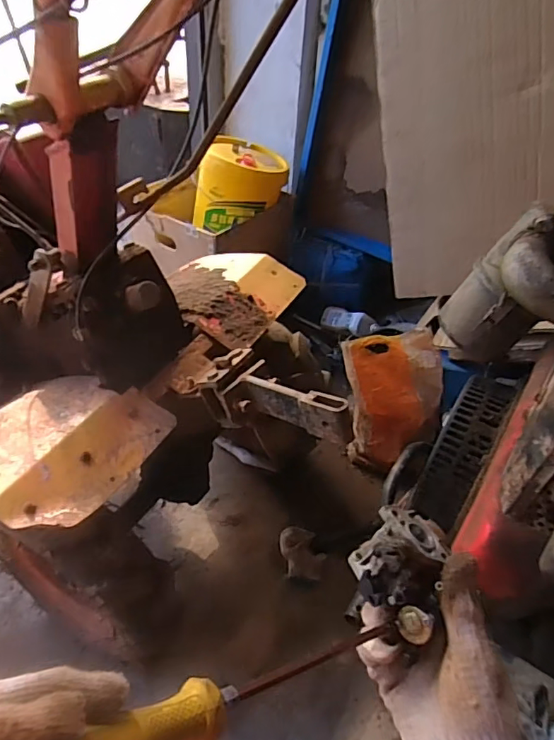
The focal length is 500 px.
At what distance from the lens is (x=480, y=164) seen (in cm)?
126.2

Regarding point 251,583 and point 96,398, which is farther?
point 251,583

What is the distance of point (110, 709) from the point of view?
0.209 m

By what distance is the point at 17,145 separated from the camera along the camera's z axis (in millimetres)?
907

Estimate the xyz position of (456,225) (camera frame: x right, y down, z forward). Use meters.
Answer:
(0.483, -0.389, 1.344)

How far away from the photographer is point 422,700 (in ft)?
1.118

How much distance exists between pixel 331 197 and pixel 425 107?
471 mm

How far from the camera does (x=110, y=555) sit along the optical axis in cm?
69.1

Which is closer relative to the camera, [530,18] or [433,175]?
[530,18]

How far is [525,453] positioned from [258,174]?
50.28 inches

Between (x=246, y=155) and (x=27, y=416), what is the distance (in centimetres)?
104.0

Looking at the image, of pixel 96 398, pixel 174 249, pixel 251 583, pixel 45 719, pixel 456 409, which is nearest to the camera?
pixel 45 719

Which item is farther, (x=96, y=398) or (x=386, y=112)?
(x=386, y=112)

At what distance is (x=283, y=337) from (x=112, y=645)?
0.628 meters

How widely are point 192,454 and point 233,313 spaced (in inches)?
12.02

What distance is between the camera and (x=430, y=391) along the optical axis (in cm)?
126.0

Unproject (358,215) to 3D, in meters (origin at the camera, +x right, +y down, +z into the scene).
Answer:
(0.268, -0.504, 1.648)

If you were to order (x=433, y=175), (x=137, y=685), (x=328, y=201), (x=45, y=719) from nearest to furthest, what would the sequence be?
(x=45, y=719)
(x=137, y=685)
(x=433, y=175)
(x=328, y=201)

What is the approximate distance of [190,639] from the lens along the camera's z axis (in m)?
0.981

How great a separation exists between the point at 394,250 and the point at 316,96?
1.677 ft

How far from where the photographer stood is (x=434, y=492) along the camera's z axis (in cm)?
60.1

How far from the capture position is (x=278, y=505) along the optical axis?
1.176 metres

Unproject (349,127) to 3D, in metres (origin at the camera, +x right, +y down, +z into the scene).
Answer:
(0.221, -0.735, 1.533)
